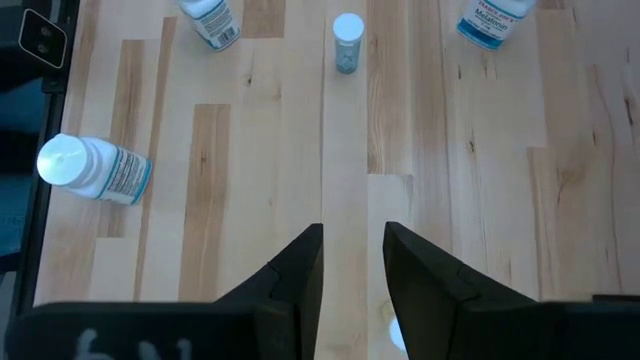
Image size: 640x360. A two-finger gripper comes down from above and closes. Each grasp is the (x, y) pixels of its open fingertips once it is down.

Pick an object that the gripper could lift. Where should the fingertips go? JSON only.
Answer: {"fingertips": [[76, 213], [112, 125]]}

